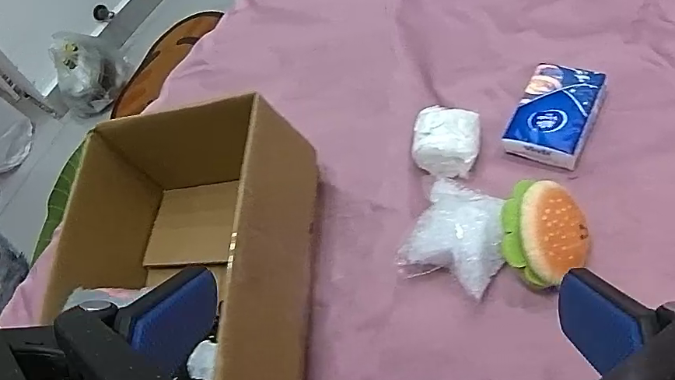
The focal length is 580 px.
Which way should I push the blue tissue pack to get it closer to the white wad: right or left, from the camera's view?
left

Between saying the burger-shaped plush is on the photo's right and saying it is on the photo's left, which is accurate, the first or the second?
the first

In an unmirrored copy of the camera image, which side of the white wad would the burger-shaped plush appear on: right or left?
right

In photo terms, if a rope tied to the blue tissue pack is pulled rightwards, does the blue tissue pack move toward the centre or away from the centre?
away from the centre

